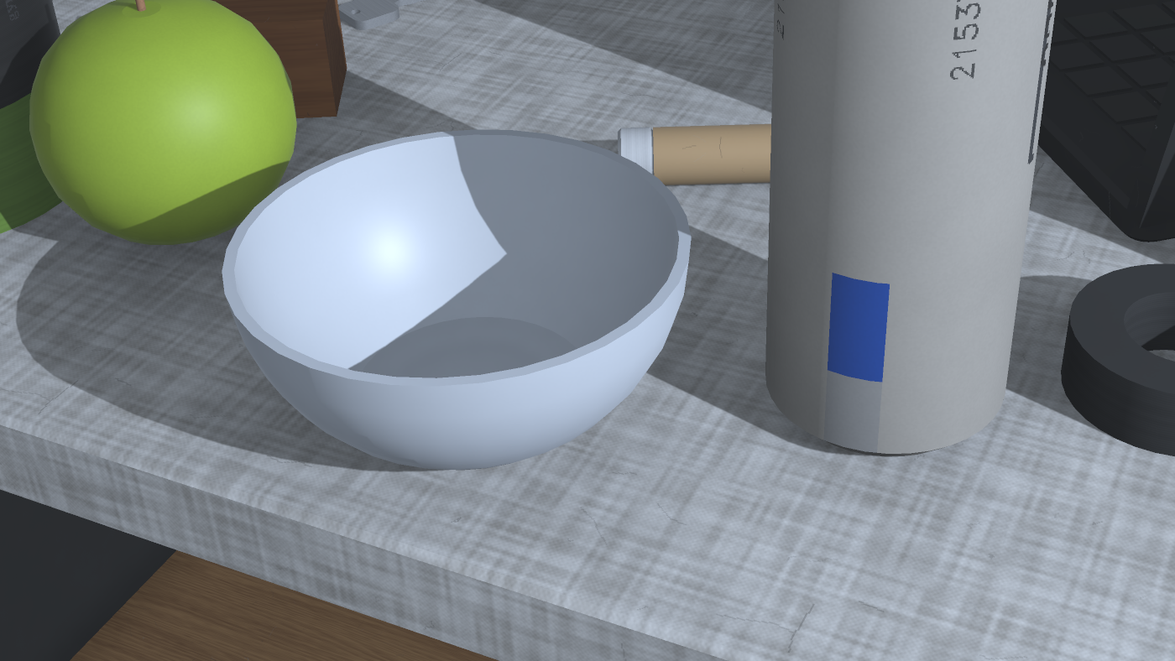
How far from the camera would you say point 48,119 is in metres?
0.479

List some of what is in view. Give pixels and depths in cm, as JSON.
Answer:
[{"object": "bowl", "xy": [460, 292], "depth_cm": 47.1}]

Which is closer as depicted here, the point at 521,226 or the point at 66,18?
the point at 521,226

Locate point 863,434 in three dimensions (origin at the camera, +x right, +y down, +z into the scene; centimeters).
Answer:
(6.8, 2.5, 41.1)

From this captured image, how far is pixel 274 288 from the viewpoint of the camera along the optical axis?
1.437ft

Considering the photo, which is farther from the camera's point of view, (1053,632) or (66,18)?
(66,18)

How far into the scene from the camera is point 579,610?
38.5 cm

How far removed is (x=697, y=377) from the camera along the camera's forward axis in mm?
451

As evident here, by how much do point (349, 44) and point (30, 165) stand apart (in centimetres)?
14.4

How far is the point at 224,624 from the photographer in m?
1.236

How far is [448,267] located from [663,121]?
0.128 meters

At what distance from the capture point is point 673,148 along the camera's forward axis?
20.49 inches

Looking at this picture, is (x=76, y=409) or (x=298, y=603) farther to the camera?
(x=298, y=603)

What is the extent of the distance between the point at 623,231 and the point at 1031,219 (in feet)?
0.451

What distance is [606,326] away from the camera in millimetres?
451

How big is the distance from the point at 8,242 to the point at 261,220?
5.15 inches

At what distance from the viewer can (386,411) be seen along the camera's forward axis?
378 millimetres

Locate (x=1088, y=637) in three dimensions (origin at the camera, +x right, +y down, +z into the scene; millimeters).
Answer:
(111, 68, 369)
